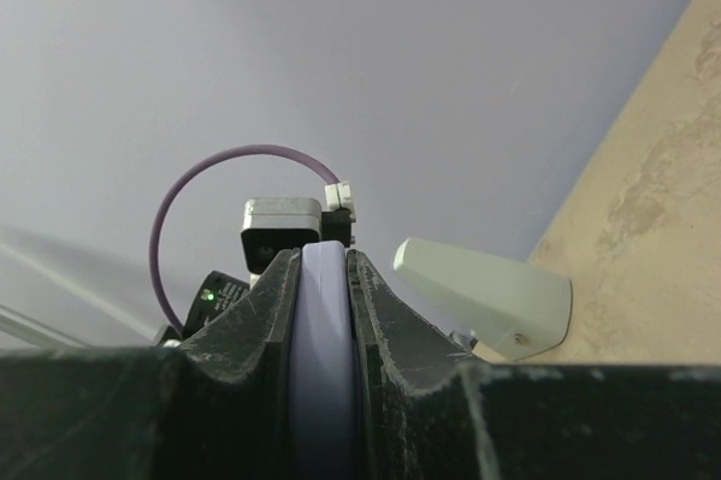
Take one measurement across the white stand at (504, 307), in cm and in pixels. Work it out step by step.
Actual size ≈ 20.6 cm
Edges: (393, 268), (567, 329)
Size in pixels = √((567 - 393)² + (329 - 268)²) = 184 px
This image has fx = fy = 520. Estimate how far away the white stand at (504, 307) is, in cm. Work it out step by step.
Depth = focal length · actual size / size in pixels = 520 · 20.6 / 184 = 58.2 cm
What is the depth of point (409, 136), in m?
0.78
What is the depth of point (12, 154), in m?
0.91
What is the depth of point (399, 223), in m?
0.82
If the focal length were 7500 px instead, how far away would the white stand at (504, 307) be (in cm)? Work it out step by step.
Depth = focal length · actual size / size in pixels = 7500 · 20.6 / 184 = 839.7 cm
